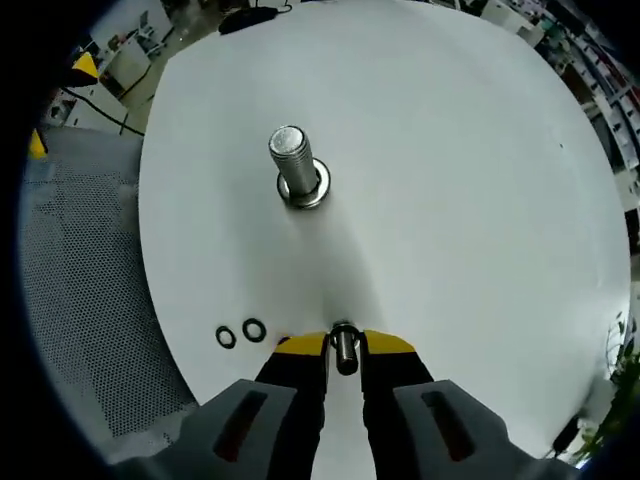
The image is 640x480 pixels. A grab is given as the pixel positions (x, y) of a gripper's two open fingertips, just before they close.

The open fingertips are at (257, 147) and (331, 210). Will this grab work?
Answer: Yes

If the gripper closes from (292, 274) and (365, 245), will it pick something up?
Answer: No

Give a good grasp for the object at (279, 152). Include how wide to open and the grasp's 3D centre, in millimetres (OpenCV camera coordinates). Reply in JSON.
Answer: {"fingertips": [[265, 183], [331, 159]], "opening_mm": 40, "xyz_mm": [-21, -39, 113]}

